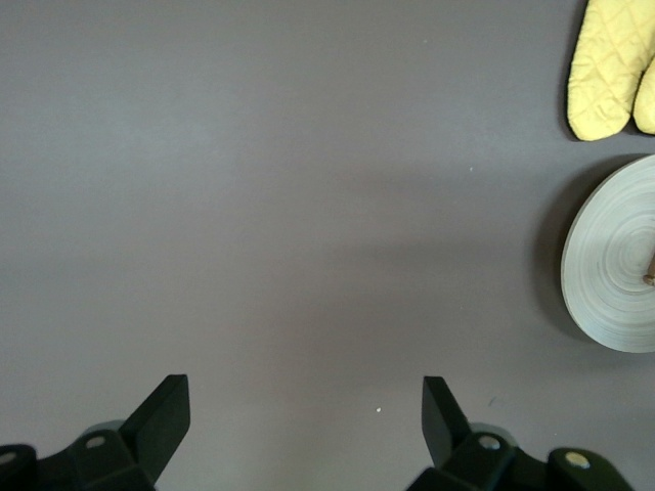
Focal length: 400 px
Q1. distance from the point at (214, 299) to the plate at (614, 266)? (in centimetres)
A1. 59.7 cm

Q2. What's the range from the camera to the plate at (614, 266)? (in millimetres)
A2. 596 mm

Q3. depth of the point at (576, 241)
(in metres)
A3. 0.561 m

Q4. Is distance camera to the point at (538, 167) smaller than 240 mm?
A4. no

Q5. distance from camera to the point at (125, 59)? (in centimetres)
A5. 48.3 cm

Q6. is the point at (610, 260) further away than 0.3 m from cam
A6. yes

